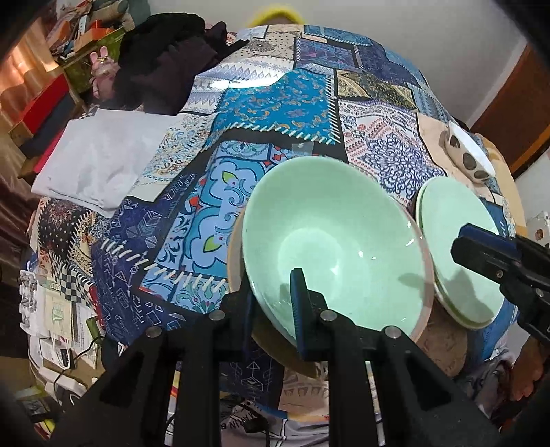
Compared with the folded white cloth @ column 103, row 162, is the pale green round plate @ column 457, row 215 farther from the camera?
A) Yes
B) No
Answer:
B
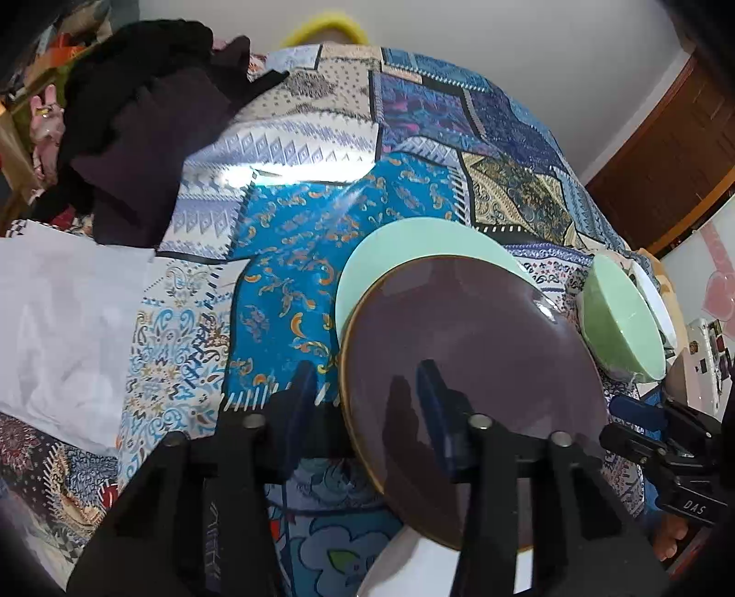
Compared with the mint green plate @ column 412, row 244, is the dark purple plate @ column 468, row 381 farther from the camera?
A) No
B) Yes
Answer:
A
